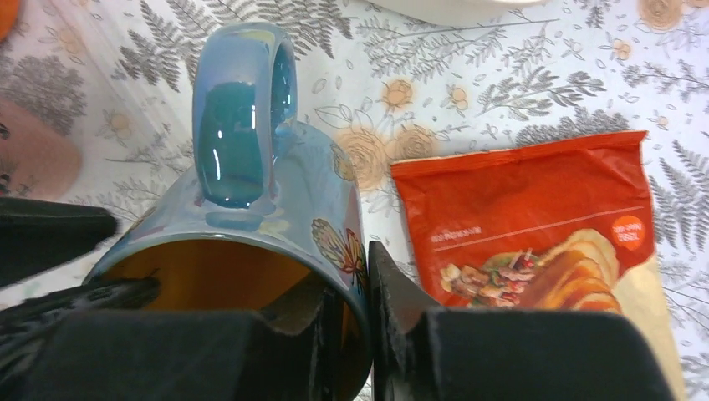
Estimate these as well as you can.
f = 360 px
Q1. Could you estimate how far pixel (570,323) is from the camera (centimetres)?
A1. About 3.3 cm.

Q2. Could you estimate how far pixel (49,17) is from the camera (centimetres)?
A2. About 22.1 cm.

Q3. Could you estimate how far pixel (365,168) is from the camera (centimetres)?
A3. About 25.0 cm.

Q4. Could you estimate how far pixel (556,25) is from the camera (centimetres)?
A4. About 27.5 cm.

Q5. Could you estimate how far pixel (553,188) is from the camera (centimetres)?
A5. About 25.1 cm.

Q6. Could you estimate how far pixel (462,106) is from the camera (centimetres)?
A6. About 26.2 cm.

